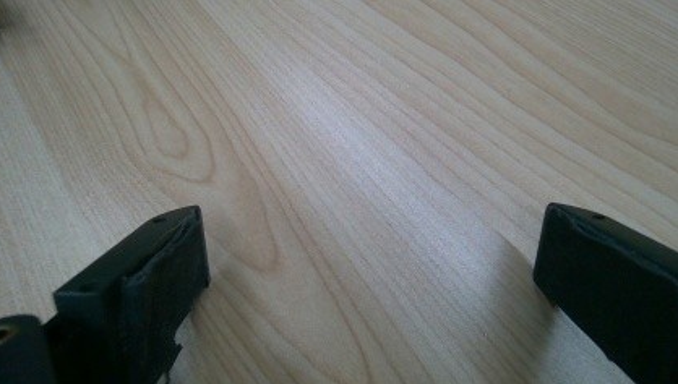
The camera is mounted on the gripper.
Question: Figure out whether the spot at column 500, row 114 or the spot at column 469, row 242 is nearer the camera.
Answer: Closer: the spot at column 469, row 242

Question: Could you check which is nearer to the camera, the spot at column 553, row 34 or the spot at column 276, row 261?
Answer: That's the spot at column 276, row 261.

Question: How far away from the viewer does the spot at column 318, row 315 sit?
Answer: Roughly 9.2 cm from the viewpoint.

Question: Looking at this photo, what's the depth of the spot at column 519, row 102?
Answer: Estimated at 12.6 cm.

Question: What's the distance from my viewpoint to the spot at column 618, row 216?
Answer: That's 10.6 cm.

